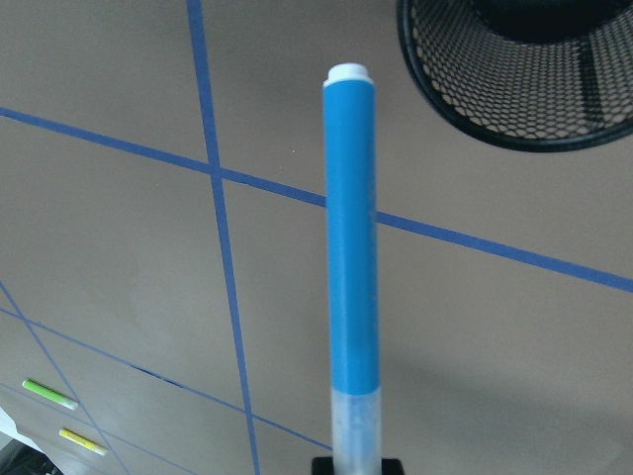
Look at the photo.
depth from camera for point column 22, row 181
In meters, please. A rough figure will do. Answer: I'd say 0.46 m.
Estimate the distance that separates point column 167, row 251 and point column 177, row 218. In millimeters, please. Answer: Somewhere around 56 mm.
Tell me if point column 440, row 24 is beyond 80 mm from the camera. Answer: Yep.
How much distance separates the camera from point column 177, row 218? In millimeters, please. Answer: About 412 mm from the camera.
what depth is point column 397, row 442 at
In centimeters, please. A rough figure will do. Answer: Roughly 52 cm.
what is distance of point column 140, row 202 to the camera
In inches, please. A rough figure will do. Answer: Approximately 16 in.
